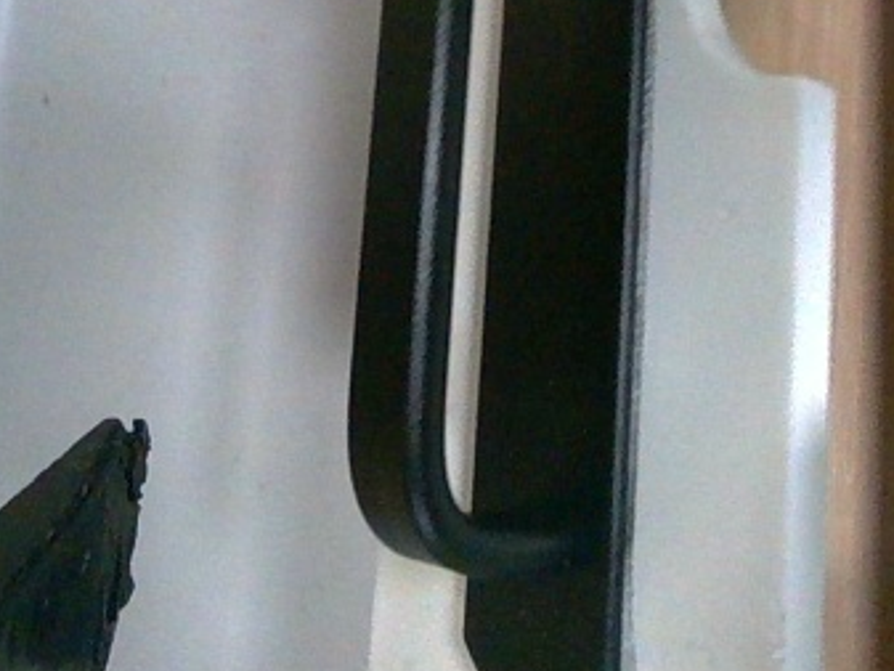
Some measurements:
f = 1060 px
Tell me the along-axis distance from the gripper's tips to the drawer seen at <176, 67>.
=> About 7.9 inches
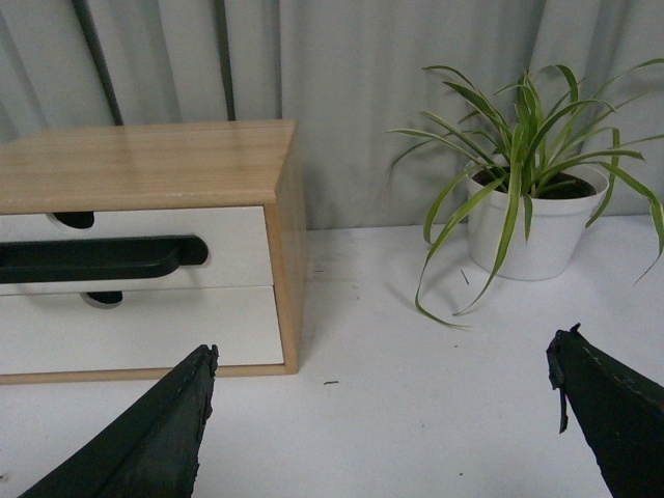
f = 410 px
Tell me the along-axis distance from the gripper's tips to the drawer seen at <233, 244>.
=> About 9.1 inches
